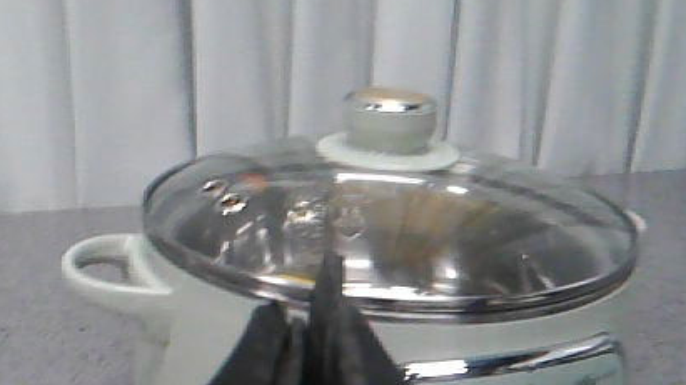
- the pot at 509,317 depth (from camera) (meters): 0.307
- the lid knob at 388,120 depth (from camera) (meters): 0.377
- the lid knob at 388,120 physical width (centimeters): 4.4
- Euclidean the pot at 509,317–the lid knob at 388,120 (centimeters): 11.2
